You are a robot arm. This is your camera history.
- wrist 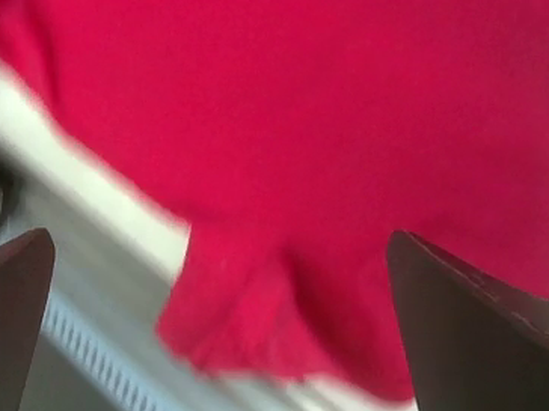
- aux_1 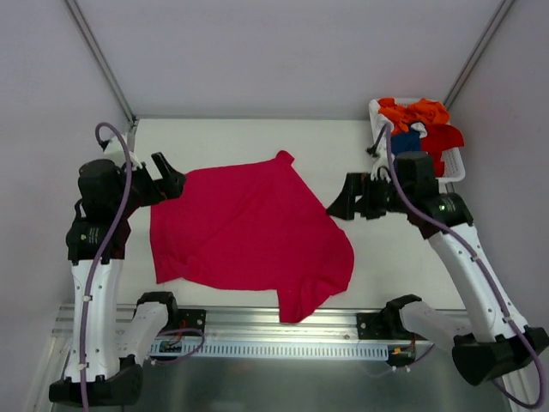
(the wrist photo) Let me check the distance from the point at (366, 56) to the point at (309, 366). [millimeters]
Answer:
205 mm
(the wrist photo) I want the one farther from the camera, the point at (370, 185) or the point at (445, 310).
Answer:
The point at (370, 185)
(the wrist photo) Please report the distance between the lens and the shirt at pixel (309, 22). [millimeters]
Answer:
391 mm
